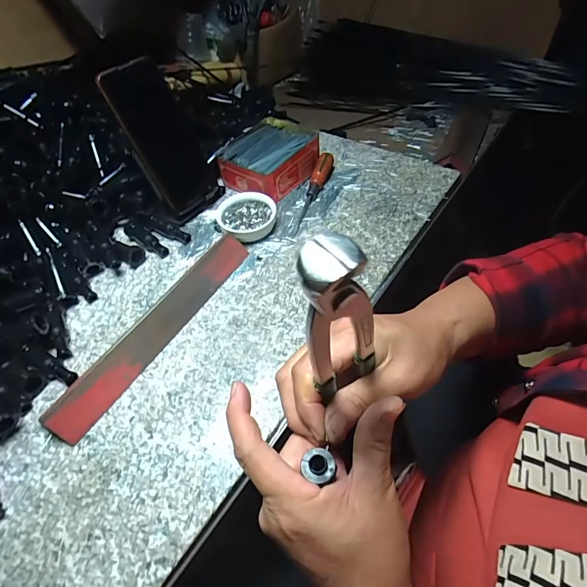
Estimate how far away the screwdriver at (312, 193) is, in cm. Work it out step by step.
Opposite edges: (329, 153), (294, 236)
True size parallel to the image plane: about 12.1 cm
Size in the image = sqrt((329 - 294)^2 + (236 - 153)^2) = 90 px
Focal length: about 380 px
Distance from the camera = focal length * true size / size in the image = 380 * 12.1 / 90 = 51.1 cm
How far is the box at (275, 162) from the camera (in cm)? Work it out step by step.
Opposite edges: (217, 157), (318, 157)
True size parallel to the image plane: about 14.2 cm
Size in the image = 318 - 217 = 101 px
Distance from the camera = focal length * true size / size in the image = 380 * 14.2 / 101 = 53.4 cm
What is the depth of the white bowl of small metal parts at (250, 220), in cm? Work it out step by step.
Opposite edges: (215, 217), (276, 217)
True size parallel to the image plane: about 7.5 cm
Size in the image = 276 - 215 = 61 px
Distance from the camera = focal length * true size / size in the image = 380 * 7.5 / 61 = 46.7 cm
